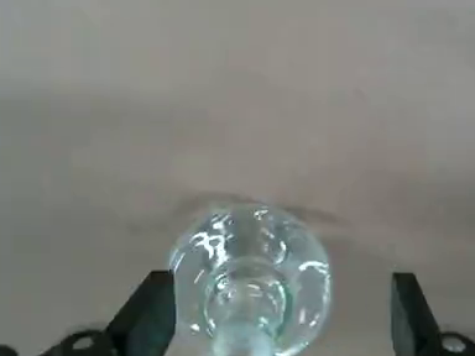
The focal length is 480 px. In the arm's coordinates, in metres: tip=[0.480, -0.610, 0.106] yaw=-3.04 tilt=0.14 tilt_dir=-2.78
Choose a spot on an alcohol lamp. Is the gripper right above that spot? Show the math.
Alcohol lamp: at (249, 289)
Spot straight below the gripper: (273, 217)
Error right in the image ≈ -0.012 m
Error up in the image ≈ -0.021 m
Image right, in the arm's axes = (cos(yaw), sin(yaw)) = (cos(-3.04), sin(-3.04)) = (-0.995, -0.101)
Image up, in the arm's axes = (-sin(yaw), cos(yaw)) = (0.101, -0.995)
Move = error right · image right + error up · image up = -0.012 · (-0.995, -0.101) + (-0.021) · (0.101, -0.995) = (0.010, 0.022) m
Target = tip + move = (0.480, -0.610) + (0.010, 0.022) = (0.490, -0.588) m
Distance to move = √(0.010² + 0.022²) = 0.024 m
Lined up (within 0.02 m)? 0.024 ≥ 0.02, so no
